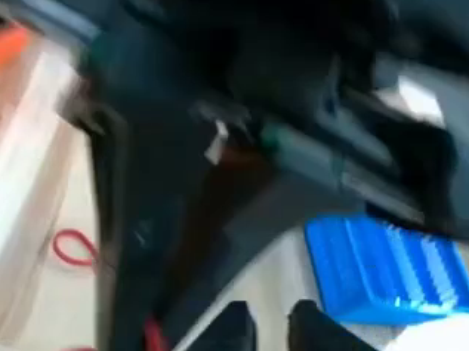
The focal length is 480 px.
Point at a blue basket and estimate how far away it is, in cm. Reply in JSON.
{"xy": [392, 279], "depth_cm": 41.3}
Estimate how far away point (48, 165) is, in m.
0.314
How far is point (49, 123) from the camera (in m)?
0.334
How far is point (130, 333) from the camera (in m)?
0.121
